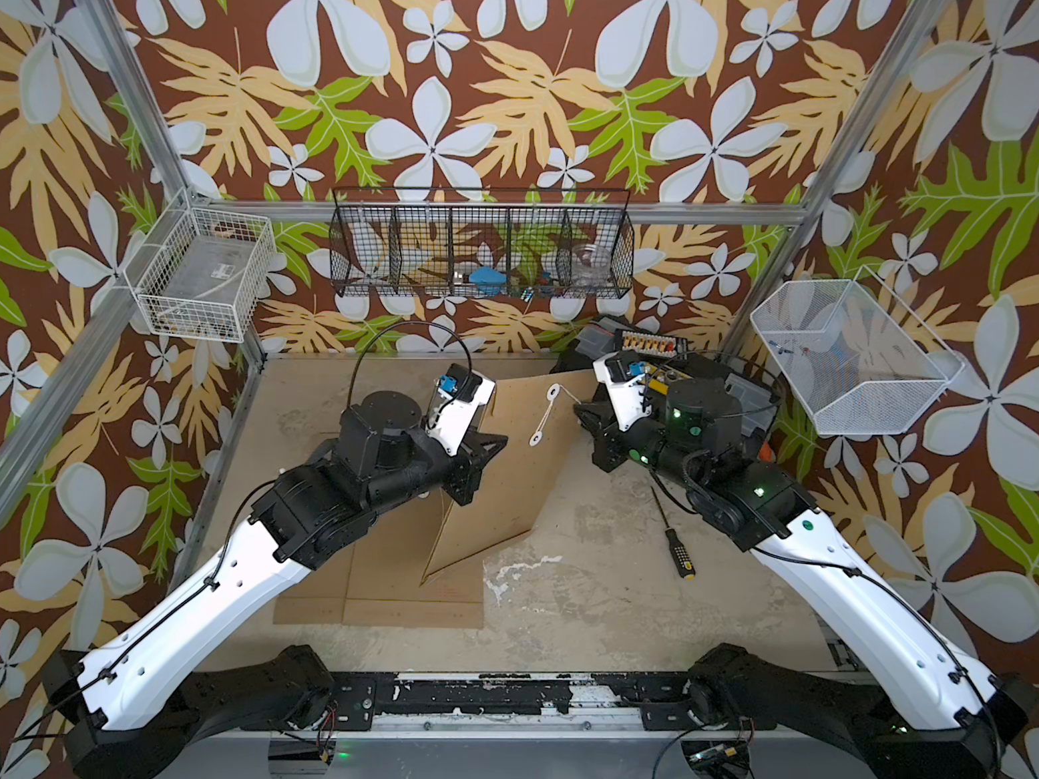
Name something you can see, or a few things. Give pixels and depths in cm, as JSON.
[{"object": "black yellow screwdriver", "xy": [682, 558], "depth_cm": 88.2}]
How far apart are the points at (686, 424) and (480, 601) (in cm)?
52.3
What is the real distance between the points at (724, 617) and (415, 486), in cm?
67.3
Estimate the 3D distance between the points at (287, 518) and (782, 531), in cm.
45.3
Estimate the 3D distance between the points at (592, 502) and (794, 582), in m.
0.522
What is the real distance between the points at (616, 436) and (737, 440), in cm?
13.5
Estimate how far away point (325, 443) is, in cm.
47.9
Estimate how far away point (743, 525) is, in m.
0.477
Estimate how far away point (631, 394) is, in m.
0.588
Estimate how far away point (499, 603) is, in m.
0.857
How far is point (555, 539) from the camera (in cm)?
93.2
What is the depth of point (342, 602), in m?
0.841
